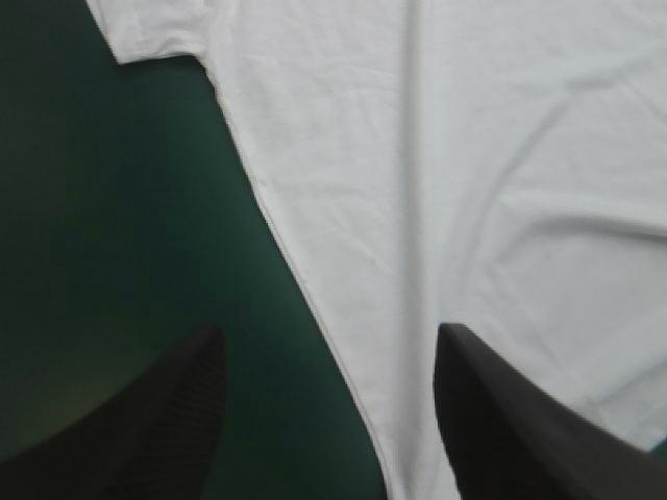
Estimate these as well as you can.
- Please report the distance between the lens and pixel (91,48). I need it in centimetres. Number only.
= 37.4
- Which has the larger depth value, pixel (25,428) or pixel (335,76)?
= pixel (335,76)
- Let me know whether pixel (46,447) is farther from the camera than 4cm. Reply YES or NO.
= YES
